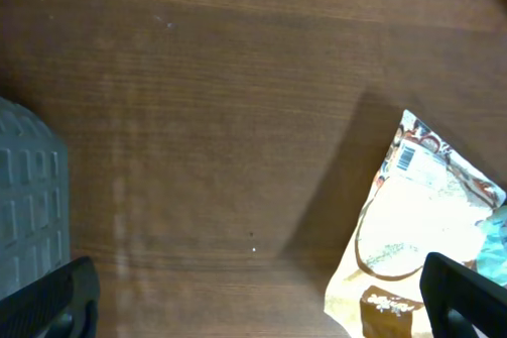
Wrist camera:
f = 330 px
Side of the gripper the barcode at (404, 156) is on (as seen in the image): right
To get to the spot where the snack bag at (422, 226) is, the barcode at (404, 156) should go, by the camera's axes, 0.02 metres to the right, 0.07 metres down and 0.00 metres forward.
